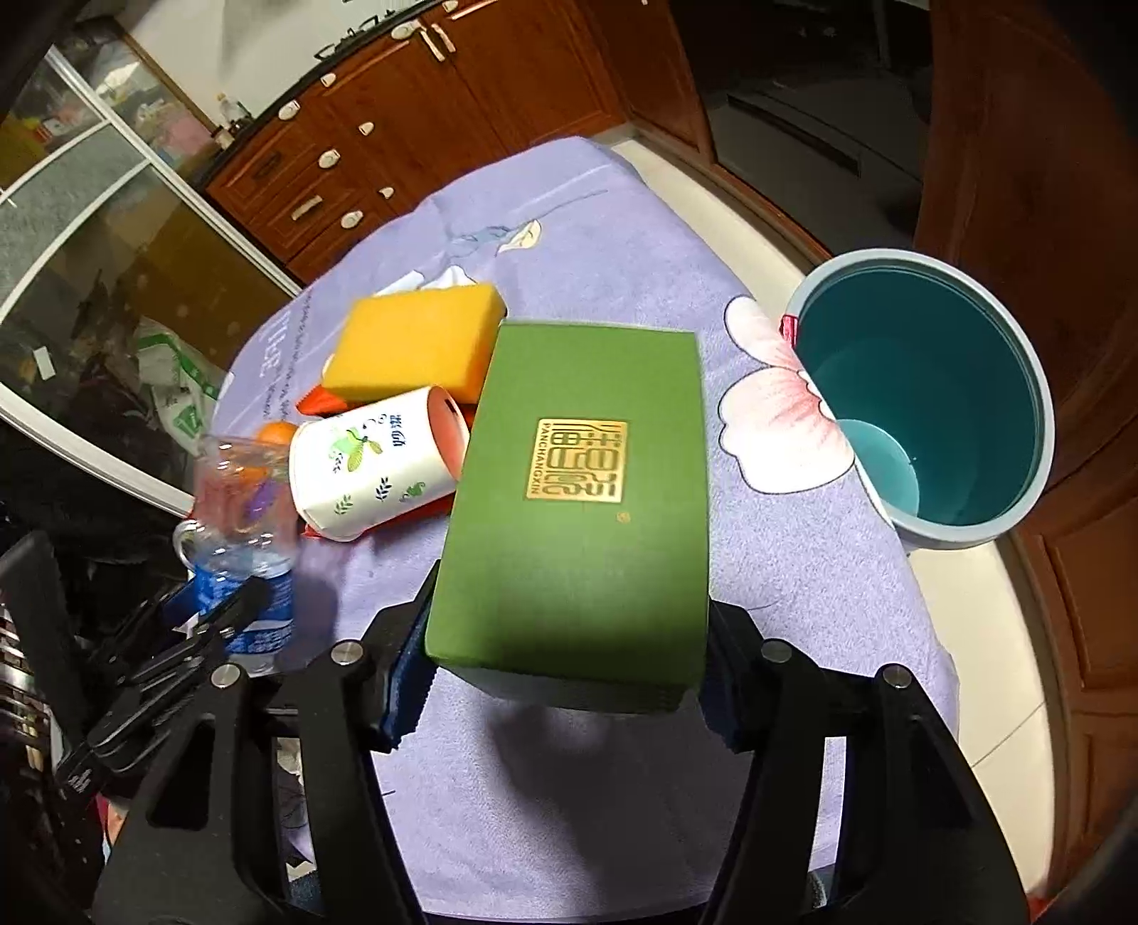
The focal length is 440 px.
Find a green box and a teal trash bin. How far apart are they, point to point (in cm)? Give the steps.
Green box: pixel (570, 595), depth ≈ 8.5 cm
Teal trash bin: pixel (934, 383), depth ≈ 30.7 cm
Difference in the image plane ≈ 37.2 cm
Depth difference = 30.7 - 8.5 = 22.2 cm
Distance = √(difference in the image plane² + depth difference²) = √(37.2² + 22.2²) = 43.3 cm
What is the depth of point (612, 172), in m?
0.32
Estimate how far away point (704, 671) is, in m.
0.07
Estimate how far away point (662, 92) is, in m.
0.78
